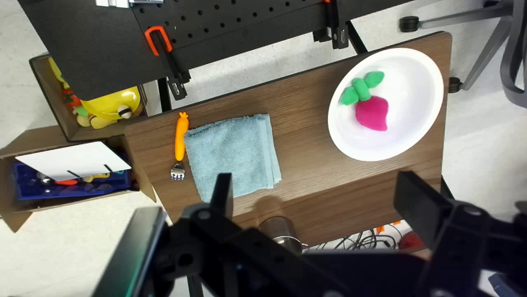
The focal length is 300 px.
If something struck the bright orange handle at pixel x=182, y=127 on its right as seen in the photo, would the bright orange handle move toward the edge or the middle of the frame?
the edge
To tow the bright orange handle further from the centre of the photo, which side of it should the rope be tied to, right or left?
left
